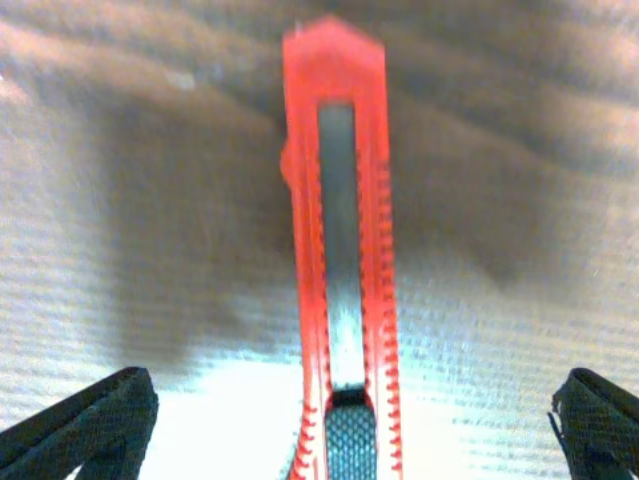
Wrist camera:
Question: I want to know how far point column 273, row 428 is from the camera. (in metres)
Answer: about 0.126 m

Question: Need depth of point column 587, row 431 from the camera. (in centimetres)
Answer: about 8.0 cm

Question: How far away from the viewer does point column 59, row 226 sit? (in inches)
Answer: about 4.6 in

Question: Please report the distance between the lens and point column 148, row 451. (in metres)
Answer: about 0.127 m

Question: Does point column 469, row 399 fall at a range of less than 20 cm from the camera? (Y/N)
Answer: Y

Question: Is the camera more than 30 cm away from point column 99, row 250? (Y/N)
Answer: N

